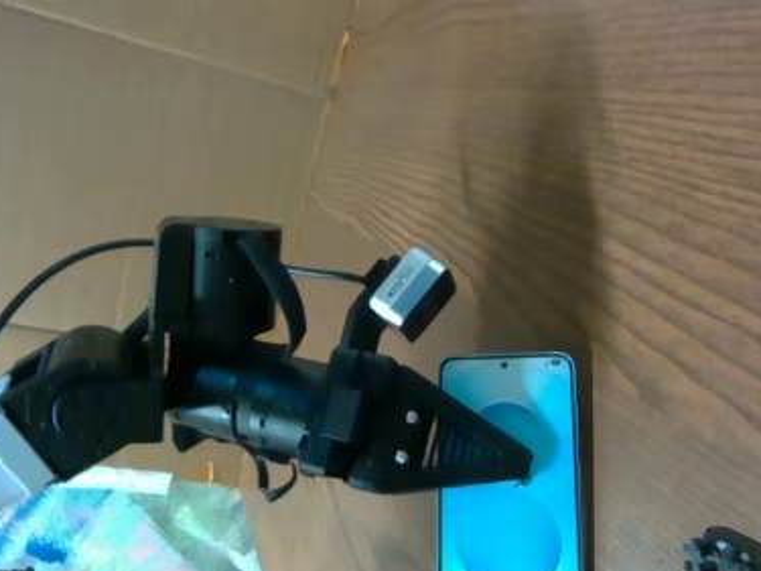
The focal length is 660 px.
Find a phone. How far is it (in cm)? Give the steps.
Position in the image: (512, 541)
Edge pixels: (439, 502), (581, 502)
Apparent size = 581 − 439 = 142 px
Actual size ≈ 7.5 cm
Depth = focal length × actual size / apparent size = 660 × 7.5 / 142 = 34.9 cm
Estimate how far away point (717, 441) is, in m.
0.26
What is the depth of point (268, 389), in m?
0.35
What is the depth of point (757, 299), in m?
0.25
